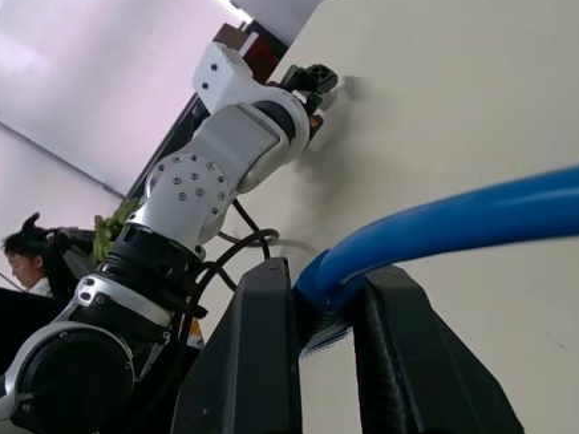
Input: How far does the camera sit from point column 262, row 303, in metres?
Output: ~0.074 metres
Input: What is the depth value of point column 217, row 158, in metres?
Output: ~0.364 metres
Input: Which one is deeper in the image, point column 349, row 259 or point column 12, row 420?
Output: point column 12, row 420
